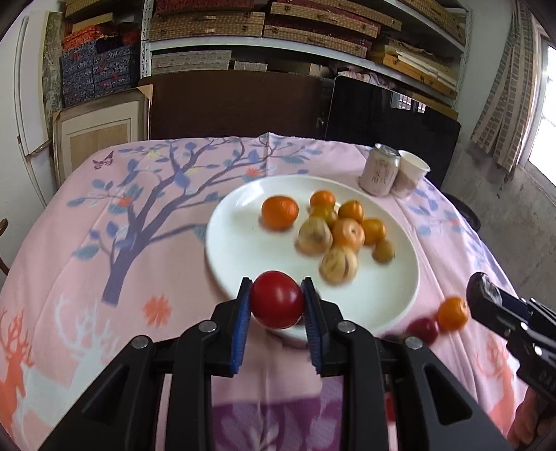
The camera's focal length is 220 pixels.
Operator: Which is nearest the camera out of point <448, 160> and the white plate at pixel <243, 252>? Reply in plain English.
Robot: The white plate at pixel <243, 252>, I think.
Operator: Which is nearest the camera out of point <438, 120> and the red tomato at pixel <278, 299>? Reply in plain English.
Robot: The red tomato at pixel <278, 299>, I think.
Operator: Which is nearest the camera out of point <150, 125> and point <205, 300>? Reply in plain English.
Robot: Point <205, 300>, I think.
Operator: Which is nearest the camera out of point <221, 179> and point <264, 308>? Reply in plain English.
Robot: Point <264, 308>, I think.
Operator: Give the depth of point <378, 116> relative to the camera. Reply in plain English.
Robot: Roughly 98.2 cm from the viewpoint.
